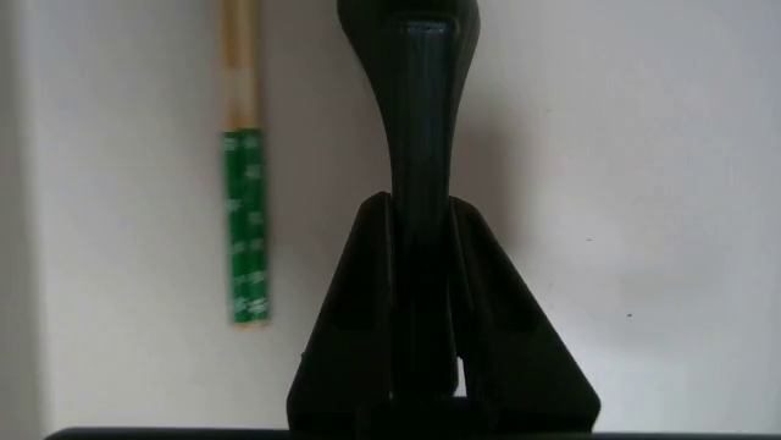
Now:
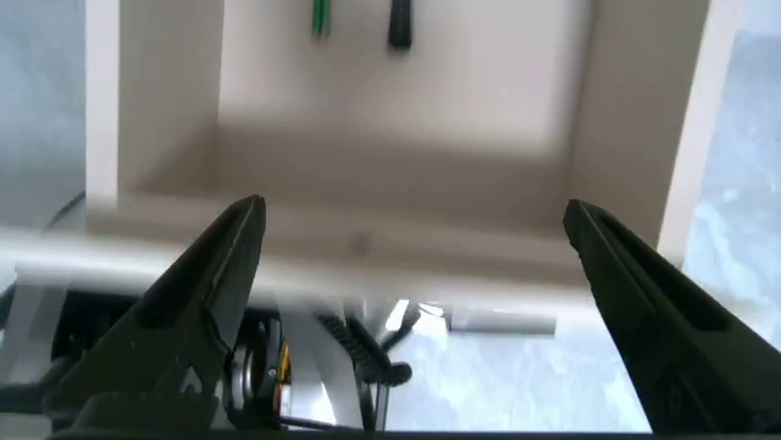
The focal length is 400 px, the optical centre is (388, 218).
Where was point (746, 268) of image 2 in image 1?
out of view
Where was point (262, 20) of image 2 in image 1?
[123, 287]
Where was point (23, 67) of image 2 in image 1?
out of view
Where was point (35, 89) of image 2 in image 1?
out of view
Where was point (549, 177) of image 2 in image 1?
out of view
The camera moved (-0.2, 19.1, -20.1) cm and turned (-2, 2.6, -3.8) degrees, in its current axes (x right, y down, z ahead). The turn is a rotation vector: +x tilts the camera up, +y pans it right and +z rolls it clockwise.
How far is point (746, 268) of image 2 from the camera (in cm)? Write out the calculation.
Match in image 1: out of view, so can't triangulate
Depth: about 78.9 cm
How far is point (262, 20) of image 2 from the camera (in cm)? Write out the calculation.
Match in image 1: (123, 287)
Lens distortion: small
Without the rotation = (123, 287) rotated by (2, -2.6, 3.8) degrees = (94, 256)
Shift in y = 256 - 20 = 236 px
Pixels from centre = 256 - 218 = 38 px
Depth = (focal length * move down - pixels from centre * move ahead) / shift = (400 * 19.1 - 38 * (-20.1)) / 236 = (7640 - (-763.8)) / 236 = 8403.8 / 236 = 35.6 cm
